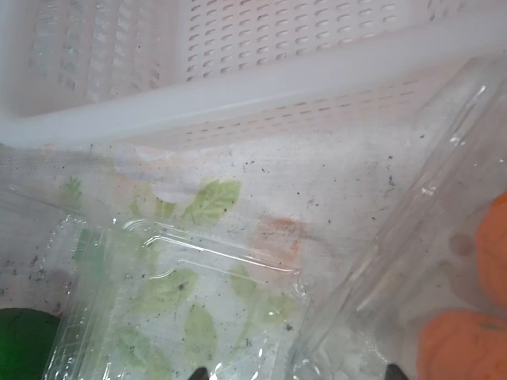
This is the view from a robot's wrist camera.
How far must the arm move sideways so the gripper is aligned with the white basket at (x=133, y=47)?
122 mm to the left.
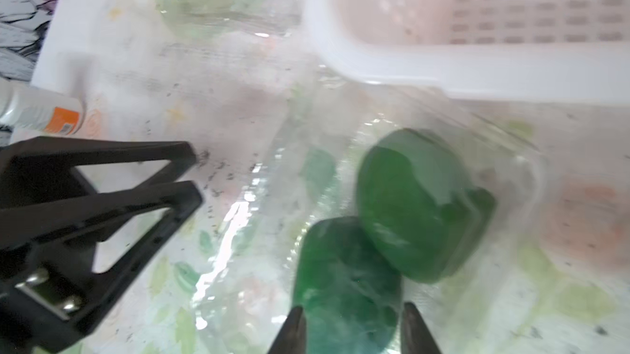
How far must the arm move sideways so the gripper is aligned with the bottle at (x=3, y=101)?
336 mm to the left.
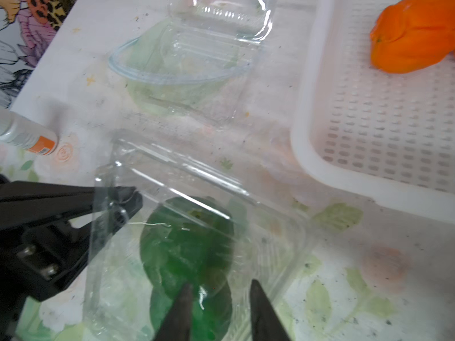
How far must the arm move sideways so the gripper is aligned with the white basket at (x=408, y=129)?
215 mm to the right.
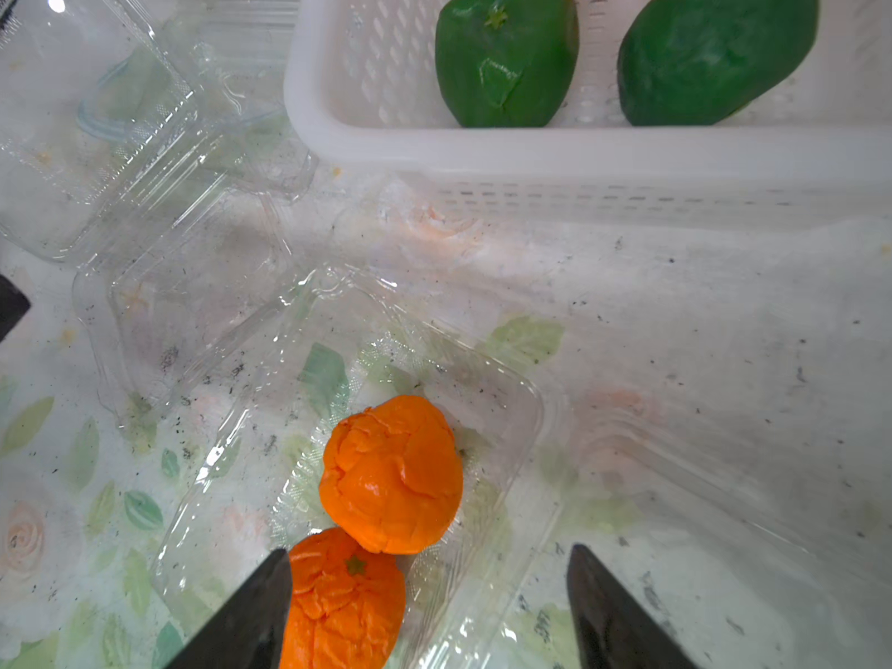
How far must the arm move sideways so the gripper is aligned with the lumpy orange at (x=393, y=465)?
15 mm to the left.
